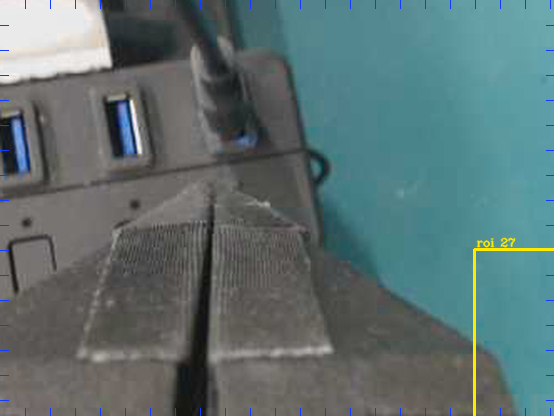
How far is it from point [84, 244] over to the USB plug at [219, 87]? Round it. Approximately 4cm
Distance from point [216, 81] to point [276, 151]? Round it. Approximately 4cm
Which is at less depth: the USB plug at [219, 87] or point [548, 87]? The USB plug at [219, 87]
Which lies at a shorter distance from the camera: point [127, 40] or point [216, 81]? Point [216, 81]
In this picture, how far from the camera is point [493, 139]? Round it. Approximately 27cm
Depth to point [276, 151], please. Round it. Approximately 21cm
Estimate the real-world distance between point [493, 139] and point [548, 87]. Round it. Approximately 2cm
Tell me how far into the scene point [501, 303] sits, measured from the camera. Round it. Approximately 26cm
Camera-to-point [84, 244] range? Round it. Approximately 20cm
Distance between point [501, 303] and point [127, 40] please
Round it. Approximately 11cm
